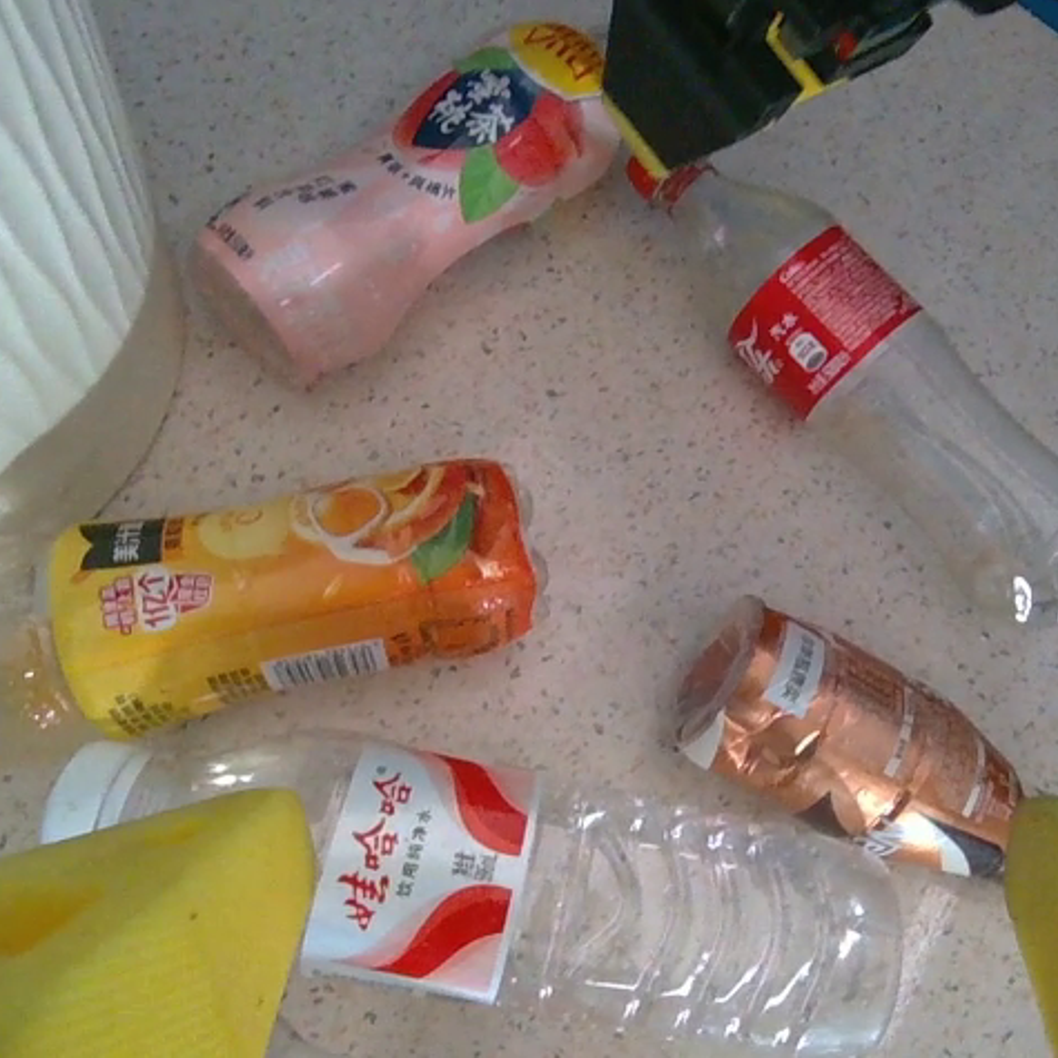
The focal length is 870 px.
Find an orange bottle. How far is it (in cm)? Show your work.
Pixel: (290, 591)
Endpoints: (201, 514), (244, 696)
Size in the image = √((244 - 201)² + (696 - 514)²) = 187 px
Real size ≈ 5.2 cm
Distance = focal length × real size / size in the image = 870 × 5.2 / 187 = 24.2 cm
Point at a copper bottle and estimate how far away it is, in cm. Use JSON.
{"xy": [845, 725], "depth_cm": 25.3}
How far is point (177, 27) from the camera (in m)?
0.366
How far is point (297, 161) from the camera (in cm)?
35.4
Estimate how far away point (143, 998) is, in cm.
6.5
